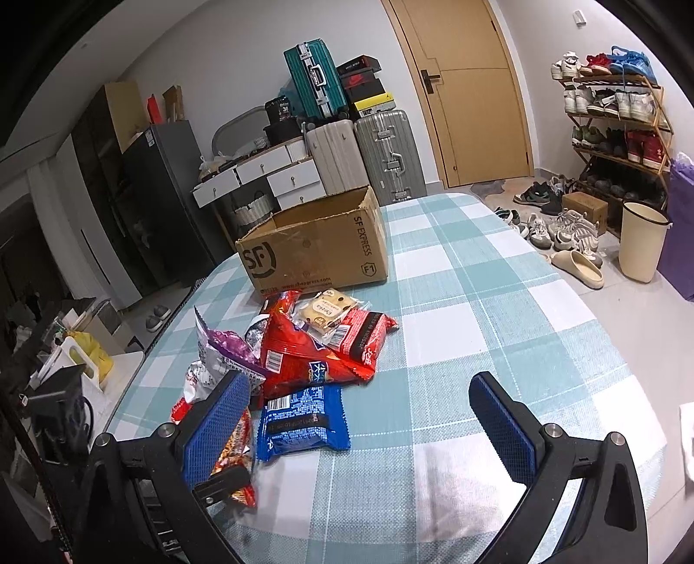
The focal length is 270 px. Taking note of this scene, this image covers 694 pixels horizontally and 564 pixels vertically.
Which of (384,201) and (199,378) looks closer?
(199,378)

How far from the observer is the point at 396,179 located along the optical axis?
1.586 metres

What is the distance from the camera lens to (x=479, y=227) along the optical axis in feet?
1.323

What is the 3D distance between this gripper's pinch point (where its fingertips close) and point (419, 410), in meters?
0.096

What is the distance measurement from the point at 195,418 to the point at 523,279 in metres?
0.330

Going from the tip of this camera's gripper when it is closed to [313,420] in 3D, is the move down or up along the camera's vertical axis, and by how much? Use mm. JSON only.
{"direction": "down", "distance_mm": 56}

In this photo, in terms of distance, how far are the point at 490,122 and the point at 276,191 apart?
6.049 ft

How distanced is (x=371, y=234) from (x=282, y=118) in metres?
1.662

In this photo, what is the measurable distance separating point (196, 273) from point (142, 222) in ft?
2.601

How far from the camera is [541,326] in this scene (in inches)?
8.52

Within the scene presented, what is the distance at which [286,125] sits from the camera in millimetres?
1448

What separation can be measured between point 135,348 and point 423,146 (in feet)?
8.963

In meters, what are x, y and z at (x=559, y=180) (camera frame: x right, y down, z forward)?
(1.387, -0.842, 1.315)

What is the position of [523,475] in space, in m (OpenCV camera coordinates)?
(0.050, 0.053, 0.056)

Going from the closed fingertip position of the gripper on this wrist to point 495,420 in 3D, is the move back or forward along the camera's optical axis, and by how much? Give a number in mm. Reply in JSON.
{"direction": "back", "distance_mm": 48}

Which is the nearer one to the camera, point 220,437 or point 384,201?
point 220,437

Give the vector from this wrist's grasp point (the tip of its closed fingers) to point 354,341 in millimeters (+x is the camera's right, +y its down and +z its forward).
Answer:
(-6, 1, 116)

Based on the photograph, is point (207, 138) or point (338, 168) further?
point (207, 138)

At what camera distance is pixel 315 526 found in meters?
0.138

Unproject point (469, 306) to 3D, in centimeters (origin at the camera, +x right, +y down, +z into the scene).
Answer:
(11.9, 0.5, 27.2)

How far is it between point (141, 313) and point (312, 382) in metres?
2.877

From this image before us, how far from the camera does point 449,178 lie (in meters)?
2.026

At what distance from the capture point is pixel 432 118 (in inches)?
67.73

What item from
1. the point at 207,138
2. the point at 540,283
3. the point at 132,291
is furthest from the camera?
the point at 132,291

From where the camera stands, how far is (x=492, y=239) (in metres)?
0.365

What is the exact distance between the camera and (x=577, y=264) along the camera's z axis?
0.815m

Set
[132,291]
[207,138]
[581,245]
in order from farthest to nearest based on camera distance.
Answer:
1. [132,291]
2. [207,138]
3. [581,245]
